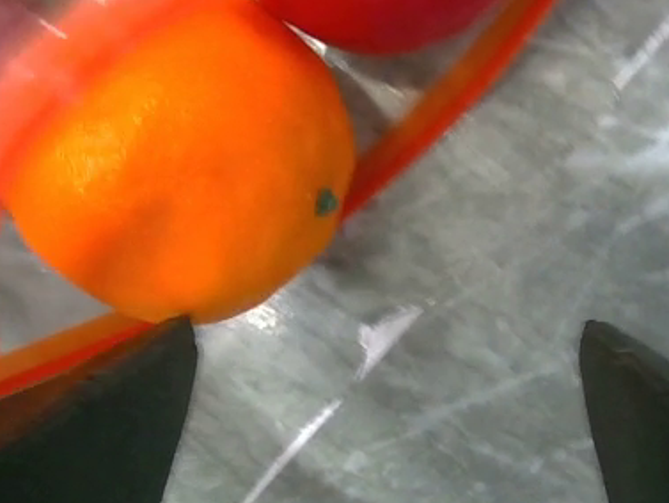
farther target (pixel 203,452, pixel 653,100):
Pixel 203,452
pixel 320,288 depth estimate:
8.1 inches
viewer distance to pixel 536,185:
7.4 inches
pixel 320,288 → pixel 286,409 length:
1.5 inches
camera-to-pixel 286,409 distance:
8.4 inches
distance from camera to pixel 492,420:
7.8 inches
camera-to-pixel 535,228 distance:
7.4 inches
spatial distance pixel 535,228 to pixel 492,420:
2.2 inches
